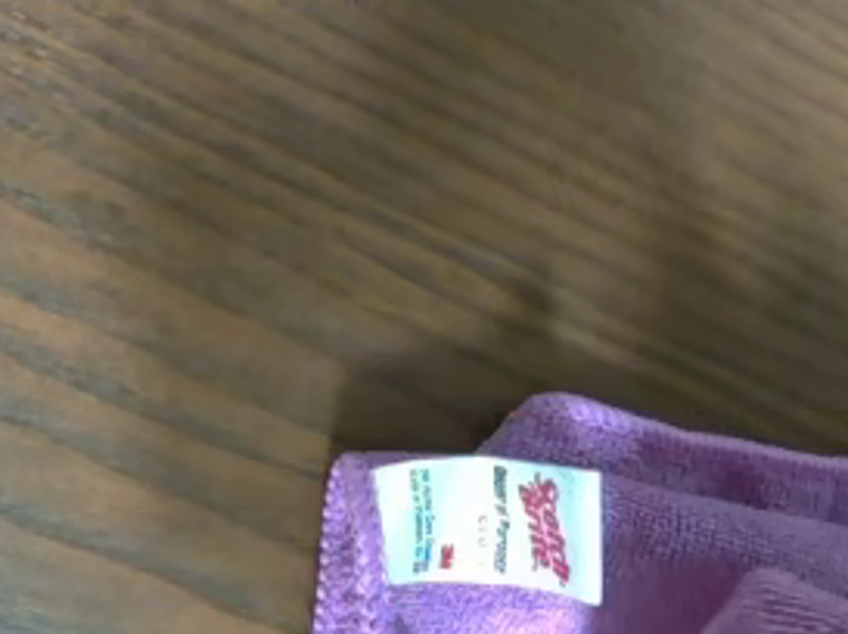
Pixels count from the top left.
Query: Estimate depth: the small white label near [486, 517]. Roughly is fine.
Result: 17 centimeters
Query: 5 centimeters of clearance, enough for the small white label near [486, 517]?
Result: yep
